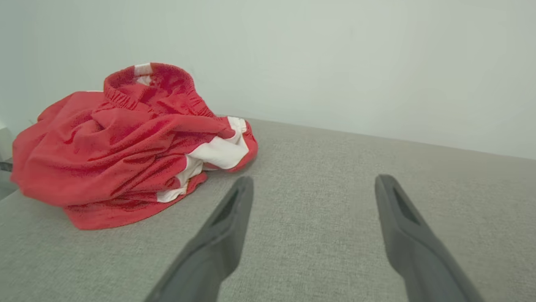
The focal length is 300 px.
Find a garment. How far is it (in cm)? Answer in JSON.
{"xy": [118, 147], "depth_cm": 25.3}
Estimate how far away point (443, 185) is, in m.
0.355
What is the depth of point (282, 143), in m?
0.421
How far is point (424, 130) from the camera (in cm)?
65.7
